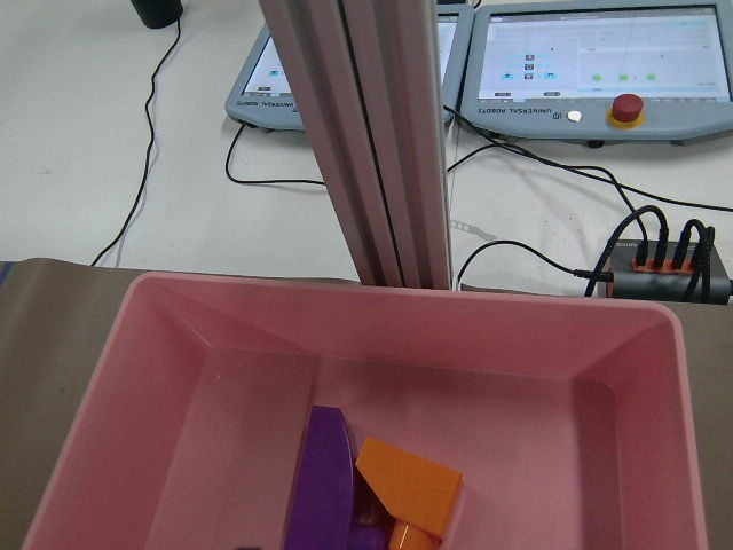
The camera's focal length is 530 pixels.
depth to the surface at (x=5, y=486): 16 in.
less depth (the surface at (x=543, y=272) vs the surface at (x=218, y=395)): The surface at (x=218, y=395).
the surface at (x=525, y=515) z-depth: 13 in.
